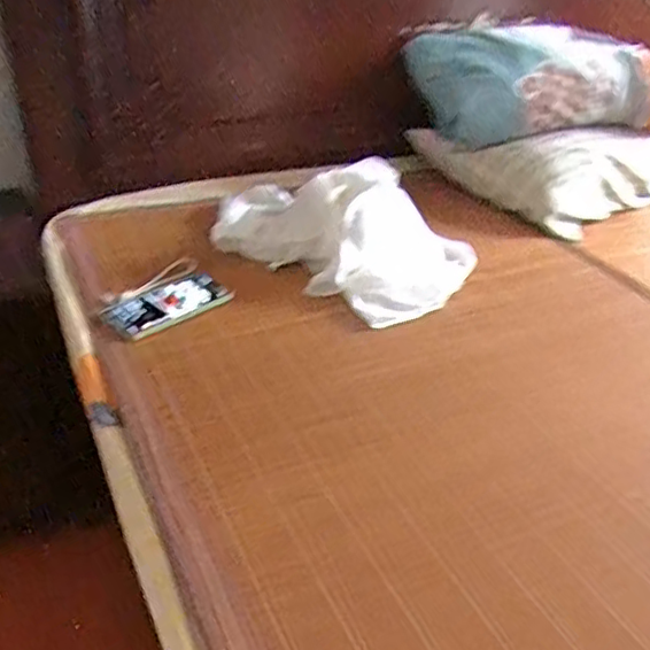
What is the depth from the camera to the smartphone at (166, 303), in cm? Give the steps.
Edges: (112, 328), (222, 284)
Real span across the view ~ 15.9 cm
Apparent span = sqrt((222 - 112)**2 + (328 - 284)**2) = 118 px
Focal length ~ 690 px
Depth = focal length * real span / apparent span = 690 * 15.9 / 118 = 93.0 cm
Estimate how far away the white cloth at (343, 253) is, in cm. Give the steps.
Edges: (228, 197), (443, 305)
Real span across the view ~ 36.3 cm
Apparent span = sqrt((443 - 228)**2 + (305 - 197)**2) = 241 px
Depth = focal length * real span / apparent span = 690 * 36.3 / 241 = 103.9 cm
